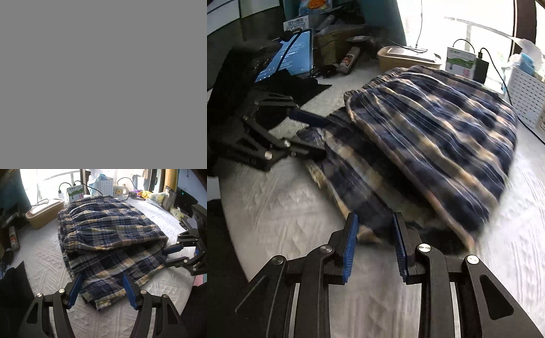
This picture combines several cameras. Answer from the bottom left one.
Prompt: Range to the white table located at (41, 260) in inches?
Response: approximately 5.7in

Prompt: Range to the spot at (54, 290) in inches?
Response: approximately 4.4in

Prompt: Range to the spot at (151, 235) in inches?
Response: approximately 6.0in

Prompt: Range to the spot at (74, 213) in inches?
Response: approximately 6.8in

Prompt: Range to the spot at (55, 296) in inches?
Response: approximately 2.4in

